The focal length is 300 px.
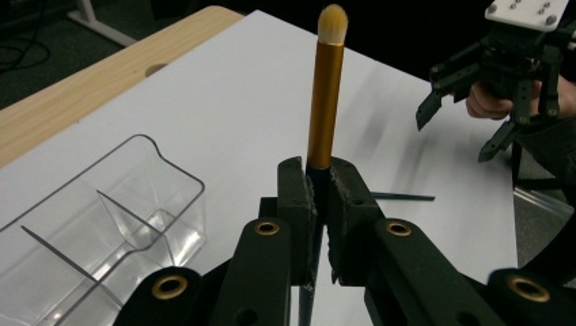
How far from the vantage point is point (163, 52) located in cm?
47.3

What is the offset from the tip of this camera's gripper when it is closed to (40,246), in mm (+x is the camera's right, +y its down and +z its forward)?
(-157, 42, 60)

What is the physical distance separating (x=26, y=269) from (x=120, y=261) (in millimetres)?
71

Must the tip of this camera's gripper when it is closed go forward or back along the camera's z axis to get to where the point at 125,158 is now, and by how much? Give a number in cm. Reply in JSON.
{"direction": "forward", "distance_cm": 9.2}

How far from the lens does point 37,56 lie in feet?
4.469

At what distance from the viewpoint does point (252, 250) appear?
0.063 meters

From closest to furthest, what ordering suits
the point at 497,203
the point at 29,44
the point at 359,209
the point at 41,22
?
the point at 359,209 < the point at 497,203 < the point at 29,44 < the point at 41,22

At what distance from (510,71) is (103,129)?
430 millimetres

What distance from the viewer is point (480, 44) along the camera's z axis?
0.995 ft

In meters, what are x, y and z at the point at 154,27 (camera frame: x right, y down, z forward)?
(-0.763, -0.772, 1.670)

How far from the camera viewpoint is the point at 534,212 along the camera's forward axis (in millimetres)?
1258

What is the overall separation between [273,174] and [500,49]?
10.34 inches

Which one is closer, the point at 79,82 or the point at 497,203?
the point at 497,203

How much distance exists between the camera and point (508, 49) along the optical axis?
11.13 inches

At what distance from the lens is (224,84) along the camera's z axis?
41.5 centimetres

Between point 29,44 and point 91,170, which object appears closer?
point 91,170

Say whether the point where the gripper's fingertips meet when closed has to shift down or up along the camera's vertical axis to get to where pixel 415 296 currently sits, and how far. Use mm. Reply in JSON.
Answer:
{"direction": "down", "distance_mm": 16}

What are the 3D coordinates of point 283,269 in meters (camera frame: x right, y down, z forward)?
(-0.001, 0.021, 0.058)

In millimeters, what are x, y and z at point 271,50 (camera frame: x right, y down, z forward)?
(-28, -187, 490)

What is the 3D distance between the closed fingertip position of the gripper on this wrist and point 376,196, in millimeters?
242

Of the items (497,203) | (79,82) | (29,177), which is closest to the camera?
(29,177)

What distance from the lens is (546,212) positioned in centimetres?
127.1

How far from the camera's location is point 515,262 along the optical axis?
32.0 cm

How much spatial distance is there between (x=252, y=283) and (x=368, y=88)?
0.461m

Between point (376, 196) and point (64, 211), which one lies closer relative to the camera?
point (64, 211)

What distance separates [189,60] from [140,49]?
0.098 meters

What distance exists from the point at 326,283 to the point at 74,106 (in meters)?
0.371
